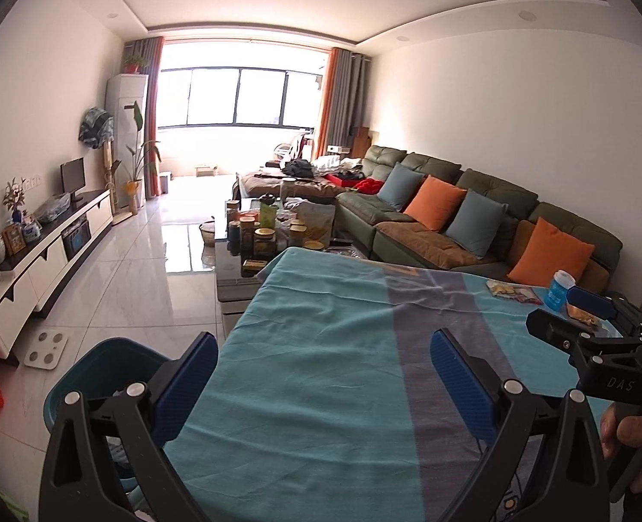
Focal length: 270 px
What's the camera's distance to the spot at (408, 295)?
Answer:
Around 404 mm.
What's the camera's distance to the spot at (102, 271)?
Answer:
Around 1519 mm.
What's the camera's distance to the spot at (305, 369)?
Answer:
Around 255 mm.
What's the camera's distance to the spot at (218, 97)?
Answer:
Around 3879 mm.
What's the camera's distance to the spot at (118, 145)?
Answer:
Around 2222 mm.
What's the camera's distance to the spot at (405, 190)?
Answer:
Around 2270 mm.
